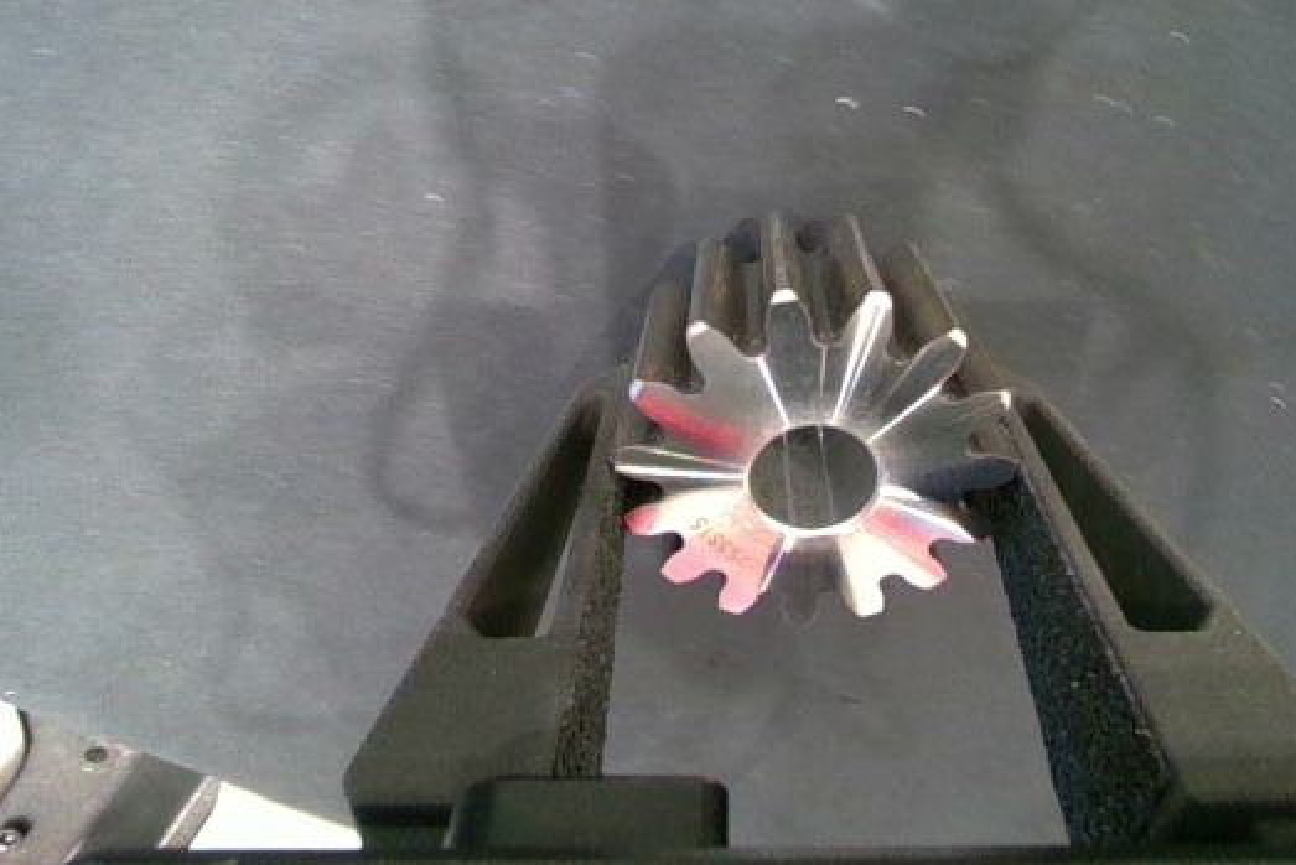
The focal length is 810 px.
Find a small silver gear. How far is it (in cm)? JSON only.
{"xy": [816, 422], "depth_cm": 9.8}
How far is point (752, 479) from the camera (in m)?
0.101
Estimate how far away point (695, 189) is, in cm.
11.7
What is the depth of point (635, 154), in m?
0.115
